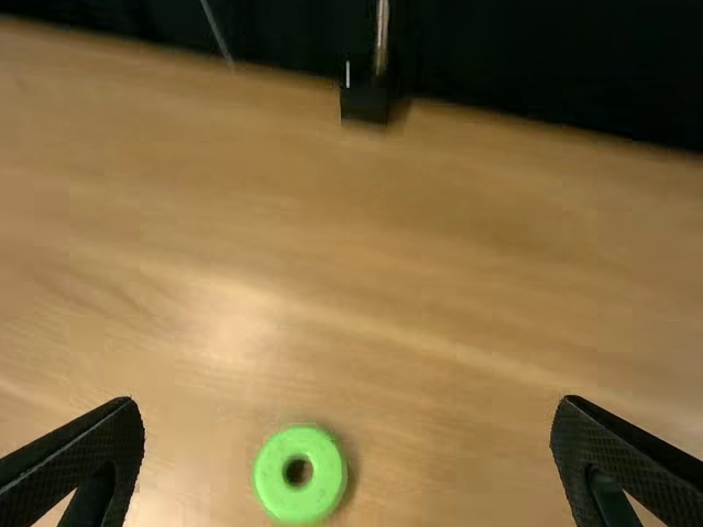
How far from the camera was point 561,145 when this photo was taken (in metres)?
0.376

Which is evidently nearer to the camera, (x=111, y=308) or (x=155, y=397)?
(x=155, y=397)

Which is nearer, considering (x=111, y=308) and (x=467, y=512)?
(x=467, y=512)

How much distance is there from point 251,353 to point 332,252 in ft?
0.312

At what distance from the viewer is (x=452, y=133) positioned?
386mm

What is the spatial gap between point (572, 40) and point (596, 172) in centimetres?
15.8

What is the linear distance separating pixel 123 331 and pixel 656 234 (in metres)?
0.399

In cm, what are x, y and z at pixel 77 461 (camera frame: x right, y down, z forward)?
(-4.8, 3.5, 7.3)

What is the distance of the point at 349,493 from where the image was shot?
0.239m

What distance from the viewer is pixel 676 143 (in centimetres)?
47.1

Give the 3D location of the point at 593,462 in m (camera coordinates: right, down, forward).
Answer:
(0.045, 0.037, 0.079)

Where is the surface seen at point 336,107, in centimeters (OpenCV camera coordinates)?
(-1.5, -14.9, 40.6)

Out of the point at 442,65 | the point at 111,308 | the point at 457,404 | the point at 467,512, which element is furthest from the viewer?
the point at 442,65

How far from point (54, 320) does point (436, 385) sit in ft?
0.882

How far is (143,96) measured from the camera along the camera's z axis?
16.59 inches

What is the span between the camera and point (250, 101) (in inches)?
16.27

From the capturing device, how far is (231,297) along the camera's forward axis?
0.304m

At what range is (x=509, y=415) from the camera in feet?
0.854

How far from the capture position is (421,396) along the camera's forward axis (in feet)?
0.875

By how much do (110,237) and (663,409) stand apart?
405mm

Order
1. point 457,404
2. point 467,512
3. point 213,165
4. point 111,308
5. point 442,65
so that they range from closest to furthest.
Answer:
point 467,512, point 457,404, point 111,308, point 213,165, point 442,65

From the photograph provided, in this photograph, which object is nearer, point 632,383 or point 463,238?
point 632,383

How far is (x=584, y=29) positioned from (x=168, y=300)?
1.475 feet
